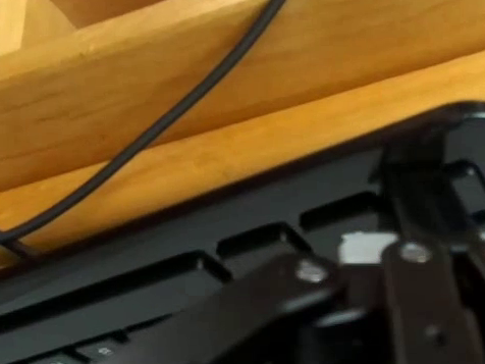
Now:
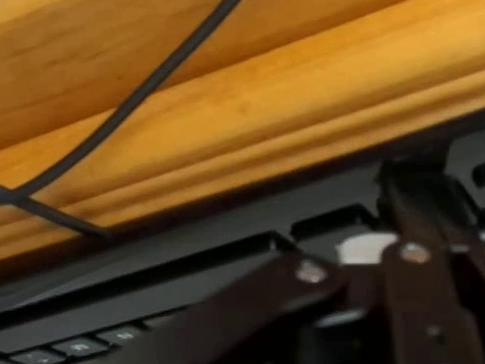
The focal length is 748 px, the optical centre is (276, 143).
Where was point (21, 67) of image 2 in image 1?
[11, 122]
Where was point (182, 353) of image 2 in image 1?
on the gripper
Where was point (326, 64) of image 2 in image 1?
[301, 136]
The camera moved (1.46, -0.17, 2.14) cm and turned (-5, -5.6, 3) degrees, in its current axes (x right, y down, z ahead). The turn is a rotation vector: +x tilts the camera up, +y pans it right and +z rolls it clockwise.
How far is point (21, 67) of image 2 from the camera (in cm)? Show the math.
Same point in image 1: (11, 122)
Lens distortion: small
Corrected for the turn = (11, 122) rotated by (5, 5.6, -3) degrees = (87, 70)
Parallax in x = 87 − 21 = 66 px
Pixels from centre = 87 − 276 = -189 px
Depth = (focal length × move right − pixels from centre × move ahead) / parallax = (748 × 1.46 − (-189) × 2.14) / 66 = (1092.08 − (-404.46)) / 66 = 1496.54 / 66 = 22.7 cm
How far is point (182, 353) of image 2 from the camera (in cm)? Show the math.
Same point in image 1: it moves with the camera, so can't triangulate
Estimated depth ≈ 10.0 cm
